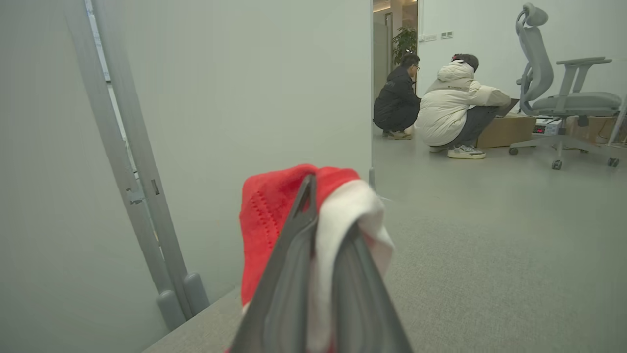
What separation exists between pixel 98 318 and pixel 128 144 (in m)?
0.36

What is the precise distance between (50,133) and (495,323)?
2.367ft

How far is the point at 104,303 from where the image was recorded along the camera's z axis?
1.505 ft

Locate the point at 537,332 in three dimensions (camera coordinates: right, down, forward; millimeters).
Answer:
(283, 208, 280)

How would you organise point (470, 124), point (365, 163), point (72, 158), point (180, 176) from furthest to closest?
point (470, 124) → point (365, 163) → point (180, 176) → point (72, 158)

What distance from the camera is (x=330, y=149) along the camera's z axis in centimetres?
93.0

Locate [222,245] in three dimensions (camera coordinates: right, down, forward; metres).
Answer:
(-0.250, 0.212, 0.647)

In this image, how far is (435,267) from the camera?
40.2 cm

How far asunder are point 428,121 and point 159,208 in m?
2.00

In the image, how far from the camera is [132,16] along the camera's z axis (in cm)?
41.6

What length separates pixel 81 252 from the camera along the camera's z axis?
422 mm

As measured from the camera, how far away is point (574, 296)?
0.32 metres

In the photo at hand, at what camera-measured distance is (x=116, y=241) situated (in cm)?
46.4

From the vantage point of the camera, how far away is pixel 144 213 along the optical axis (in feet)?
1.63

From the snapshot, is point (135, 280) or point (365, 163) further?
point (365, 163)

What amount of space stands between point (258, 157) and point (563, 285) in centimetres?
68.2

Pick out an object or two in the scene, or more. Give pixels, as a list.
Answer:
- office chair (564, 93)

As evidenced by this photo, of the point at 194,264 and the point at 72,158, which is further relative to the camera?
the point at 194,264
